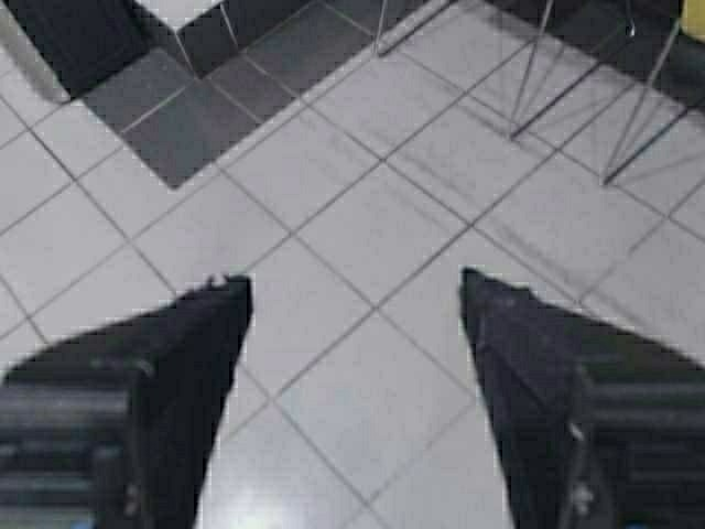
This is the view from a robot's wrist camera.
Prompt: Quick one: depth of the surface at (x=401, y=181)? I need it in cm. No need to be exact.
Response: 156cm

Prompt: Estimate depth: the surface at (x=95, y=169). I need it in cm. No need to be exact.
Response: 173cm

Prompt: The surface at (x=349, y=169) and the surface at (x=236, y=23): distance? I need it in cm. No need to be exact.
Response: 51cm

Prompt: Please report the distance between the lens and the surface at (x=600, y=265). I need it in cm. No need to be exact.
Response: 138cm

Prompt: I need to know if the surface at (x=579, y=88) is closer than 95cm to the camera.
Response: no

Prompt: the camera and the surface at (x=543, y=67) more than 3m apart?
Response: no

